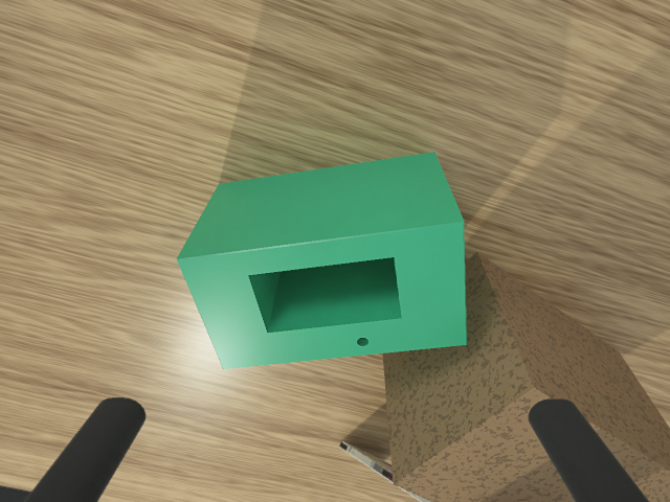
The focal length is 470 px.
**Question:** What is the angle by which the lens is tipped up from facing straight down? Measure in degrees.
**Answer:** 33

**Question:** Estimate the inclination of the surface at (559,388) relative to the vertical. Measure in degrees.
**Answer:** 0

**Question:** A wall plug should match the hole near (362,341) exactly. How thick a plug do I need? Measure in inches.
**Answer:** 0.2

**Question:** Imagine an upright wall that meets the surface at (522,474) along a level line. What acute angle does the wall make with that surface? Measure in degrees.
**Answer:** 90

